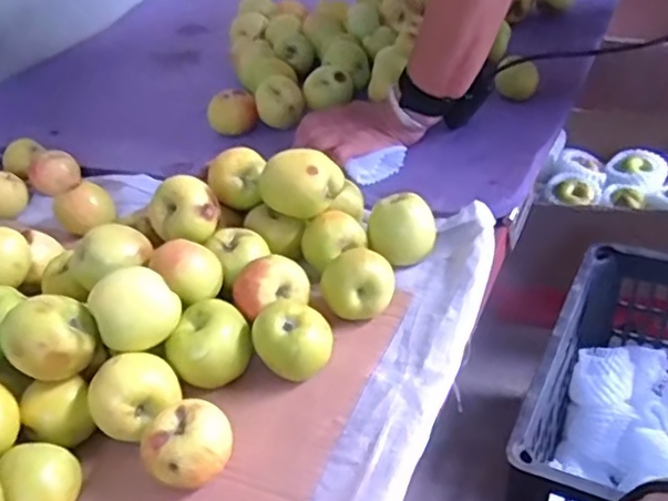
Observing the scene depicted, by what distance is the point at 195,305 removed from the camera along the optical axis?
21.81 inches

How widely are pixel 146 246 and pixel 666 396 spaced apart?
2.161 feet

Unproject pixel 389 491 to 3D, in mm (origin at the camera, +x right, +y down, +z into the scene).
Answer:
(38, 165, 444)

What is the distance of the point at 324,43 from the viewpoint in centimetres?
96.2

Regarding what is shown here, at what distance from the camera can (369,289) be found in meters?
0.574

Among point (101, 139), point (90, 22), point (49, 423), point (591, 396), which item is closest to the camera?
point (49, 423)

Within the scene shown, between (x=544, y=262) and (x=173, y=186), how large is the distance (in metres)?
0.585

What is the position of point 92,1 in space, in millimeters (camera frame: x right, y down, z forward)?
(-401, -407, 1194)

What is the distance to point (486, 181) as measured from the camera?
0.704 meters

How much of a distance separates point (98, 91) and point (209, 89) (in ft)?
0.600

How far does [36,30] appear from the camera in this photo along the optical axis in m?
1.096

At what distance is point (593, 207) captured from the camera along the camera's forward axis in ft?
3.085

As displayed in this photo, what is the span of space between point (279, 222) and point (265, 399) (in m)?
0.195

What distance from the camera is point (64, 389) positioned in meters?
0.522

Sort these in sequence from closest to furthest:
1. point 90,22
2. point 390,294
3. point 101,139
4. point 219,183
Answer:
point 390,294
point 219,183
point 101,139
point 90,22

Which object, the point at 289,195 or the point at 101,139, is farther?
the point at 101,139

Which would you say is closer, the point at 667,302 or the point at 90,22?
the point at 667,302

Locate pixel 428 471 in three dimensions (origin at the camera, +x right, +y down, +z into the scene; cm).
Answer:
(12.8, 30.1, 88.6)

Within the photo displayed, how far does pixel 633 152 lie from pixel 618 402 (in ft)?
1.331

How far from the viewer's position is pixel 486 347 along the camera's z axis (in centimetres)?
107.5

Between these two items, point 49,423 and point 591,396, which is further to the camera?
point 591,396

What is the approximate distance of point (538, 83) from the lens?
816mm

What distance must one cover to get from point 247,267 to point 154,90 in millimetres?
598
